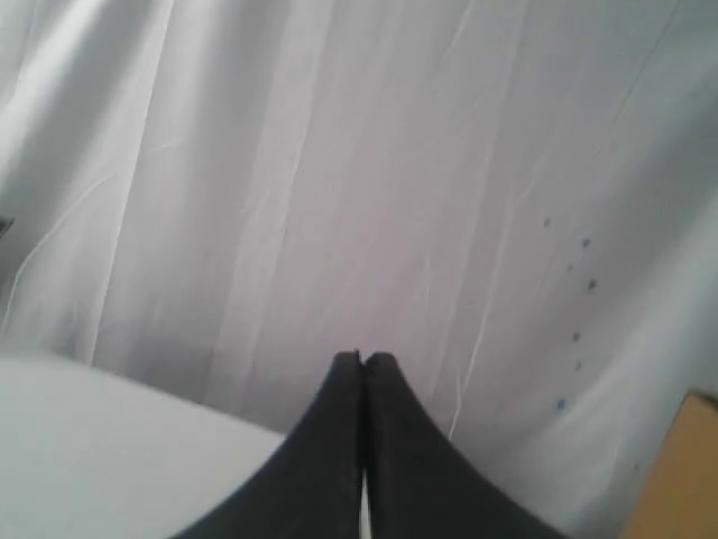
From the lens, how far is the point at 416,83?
0.776 metres

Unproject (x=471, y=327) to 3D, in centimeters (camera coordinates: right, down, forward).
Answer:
(16.4, 11.8, 79.0)

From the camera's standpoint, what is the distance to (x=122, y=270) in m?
0.850

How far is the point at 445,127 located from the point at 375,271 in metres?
0.227

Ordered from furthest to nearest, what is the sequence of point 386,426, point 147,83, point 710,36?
point 147,83 > point 710,36 > point 386,426

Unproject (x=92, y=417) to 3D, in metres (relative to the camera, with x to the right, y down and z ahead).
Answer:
(-0.299, 0.195, 0.631)

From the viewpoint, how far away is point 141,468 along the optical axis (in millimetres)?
561

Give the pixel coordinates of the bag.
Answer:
(688,471)

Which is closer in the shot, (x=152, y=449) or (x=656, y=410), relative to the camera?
(x=152, y=449)

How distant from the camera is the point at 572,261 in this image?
0.771 m

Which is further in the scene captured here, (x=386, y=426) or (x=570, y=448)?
(x=570, y=448)

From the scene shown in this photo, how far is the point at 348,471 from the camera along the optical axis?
0.074 meters

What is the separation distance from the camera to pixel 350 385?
3.89 inches

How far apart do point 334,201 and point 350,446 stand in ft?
2.385

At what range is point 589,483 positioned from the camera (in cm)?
77.6

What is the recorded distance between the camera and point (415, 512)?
0.063 m

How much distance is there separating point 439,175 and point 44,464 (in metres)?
0.571

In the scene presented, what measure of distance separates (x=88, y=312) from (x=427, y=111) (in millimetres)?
601
